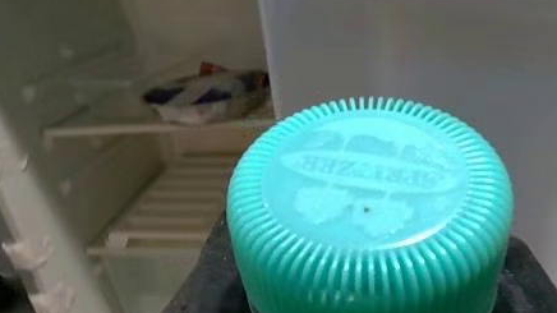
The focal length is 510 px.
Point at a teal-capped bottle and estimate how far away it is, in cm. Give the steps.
Location: (369, 205)
Edges: (249, 300), (493, 300)
Size in pixels = 493 - 249 = 244 px
Actual size ≈ 3.0 cm
Distance from the camera = focal length · actual size / size in pixels = 510 · 3.0 / 244 = 6.3 cm
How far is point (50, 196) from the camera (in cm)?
67.2
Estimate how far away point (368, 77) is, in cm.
31.1
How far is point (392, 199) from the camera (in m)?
0.061
